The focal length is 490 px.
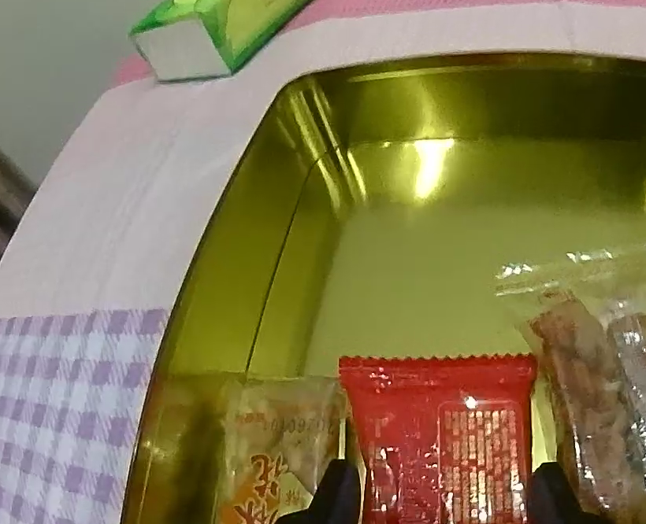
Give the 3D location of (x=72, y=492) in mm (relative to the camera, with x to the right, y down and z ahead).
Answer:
(-126, 99, 189)

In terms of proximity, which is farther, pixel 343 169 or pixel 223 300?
pixel 343 169

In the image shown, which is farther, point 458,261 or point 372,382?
point 458,261

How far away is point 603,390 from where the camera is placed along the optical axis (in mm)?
111

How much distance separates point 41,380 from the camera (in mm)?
239

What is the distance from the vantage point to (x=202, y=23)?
1.010 feet

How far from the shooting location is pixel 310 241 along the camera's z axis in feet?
0.689

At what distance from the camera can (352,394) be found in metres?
0.138

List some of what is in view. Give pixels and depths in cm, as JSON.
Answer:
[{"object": "green tissue pack", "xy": [228, 5], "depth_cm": 31.4}]

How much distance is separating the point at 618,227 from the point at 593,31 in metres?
0.165

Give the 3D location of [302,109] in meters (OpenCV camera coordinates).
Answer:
(-0.012, -0.068, 0.211)

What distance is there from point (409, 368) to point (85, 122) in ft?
1.375

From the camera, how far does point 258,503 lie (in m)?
0.135

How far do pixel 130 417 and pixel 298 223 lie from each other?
0.113m

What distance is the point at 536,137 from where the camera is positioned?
0.199m

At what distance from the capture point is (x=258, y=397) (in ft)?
0.522

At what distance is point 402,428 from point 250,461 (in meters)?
0.052

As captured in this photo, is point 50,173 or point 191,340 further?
point 50,173
